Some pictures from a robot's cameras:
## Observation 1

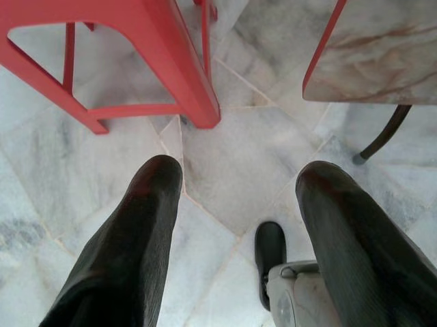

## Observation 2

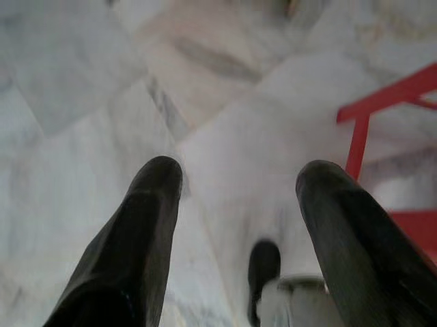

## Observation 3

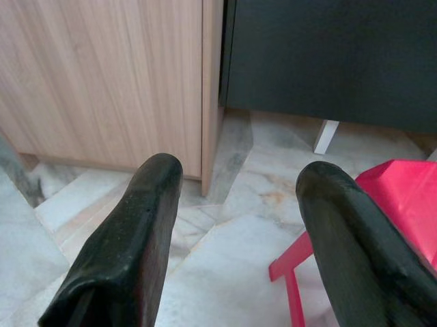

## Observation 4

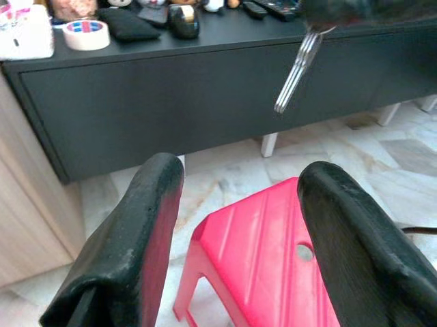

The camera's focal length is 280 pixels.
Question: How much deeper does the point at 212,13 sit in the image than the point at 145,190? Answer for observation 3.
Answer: about 38.1 centimeters

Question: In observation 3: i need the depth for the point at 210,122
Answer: about 63.6 centimeters

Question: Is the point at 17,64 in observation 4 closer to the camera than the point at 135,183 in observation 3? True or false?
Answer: false

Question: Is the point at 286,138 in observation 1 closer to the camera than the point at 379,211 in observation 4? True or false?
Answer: false

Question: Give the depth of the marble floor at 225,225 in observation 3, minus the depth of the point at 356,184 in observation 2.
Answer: 68.9 centimeters

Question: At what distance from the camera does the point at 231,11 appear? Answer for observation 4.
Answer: about 85.7 centimeters

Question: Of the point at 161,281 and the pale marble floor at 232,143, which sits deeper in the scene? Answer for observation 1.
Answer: the pale marble floor at 232,143

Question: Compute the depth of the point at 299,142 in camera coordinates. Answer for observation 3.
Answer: about 102.0 centimeters

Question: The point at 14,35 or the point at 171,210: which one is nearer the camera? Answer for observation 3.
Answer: the point at 171,210

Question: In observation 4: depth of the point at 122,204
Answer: about 6.8 centimeters

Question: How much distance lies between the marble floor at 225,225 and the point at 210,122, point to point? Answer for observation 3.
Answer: about 30.1 centimeters

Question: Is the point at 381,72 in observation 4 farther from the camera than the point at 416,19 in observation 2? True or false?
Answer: true

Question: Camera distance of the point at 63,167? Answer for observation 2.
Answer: about 70.1 centimeters

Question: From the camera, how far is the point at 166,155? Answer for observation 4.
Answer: about 10.1 centimeters

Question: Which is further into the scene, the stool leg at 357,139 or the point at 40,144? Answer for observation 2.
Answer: the point at 40,144

